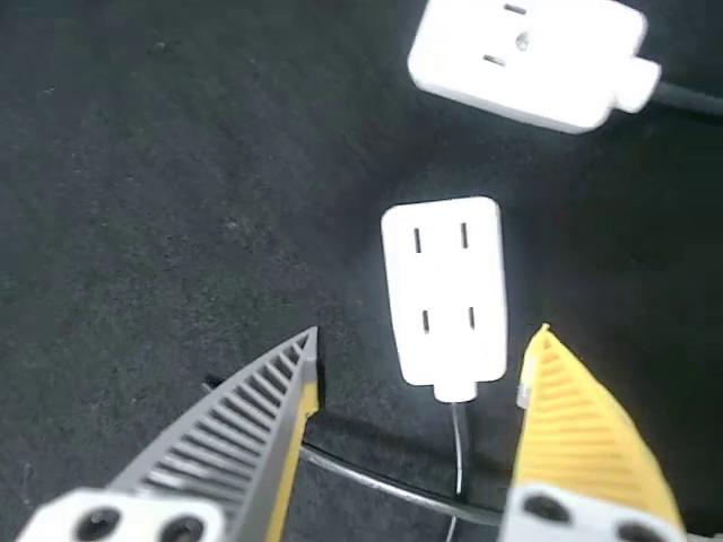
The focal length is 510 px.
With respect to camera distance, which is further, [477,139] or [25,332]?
[25,332]

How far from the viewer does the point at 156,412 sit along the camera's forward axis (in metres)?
0.176

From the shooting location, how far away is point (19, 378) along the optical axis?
185 millimetres

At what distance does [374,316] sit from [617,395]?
0.073 meters

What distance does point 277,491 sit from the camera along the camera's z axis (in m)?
0.093

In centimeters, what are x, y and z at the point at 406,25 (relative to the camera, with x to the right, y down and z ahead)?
(1.6, -6.7, 14.4)

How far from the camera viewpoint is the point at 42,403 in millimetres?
185

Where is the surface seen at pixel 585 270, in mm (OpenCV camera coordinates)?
(66, 2, 144)

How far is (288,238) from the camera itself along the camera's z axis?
159mm

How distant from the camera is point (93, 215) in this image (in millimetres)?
170

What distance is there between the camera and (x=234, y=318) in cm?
16.6

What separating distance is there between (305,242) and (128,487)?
0.091 metres

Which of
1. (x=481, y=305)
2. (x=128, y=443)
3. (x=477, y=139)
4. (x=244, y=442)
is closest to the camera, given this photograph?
(x=244, y=442)

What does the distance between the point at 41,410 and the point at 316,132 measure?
14.0cm

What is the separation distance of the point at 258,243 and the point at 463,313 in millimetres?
70

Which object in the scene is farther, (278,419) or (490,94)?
(490,94)

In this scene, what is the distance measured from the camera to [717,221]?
0.137 metres

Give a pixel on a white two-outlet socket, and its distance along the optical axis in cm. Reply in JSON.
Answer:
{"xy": [443, 291], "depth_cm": 12.4}
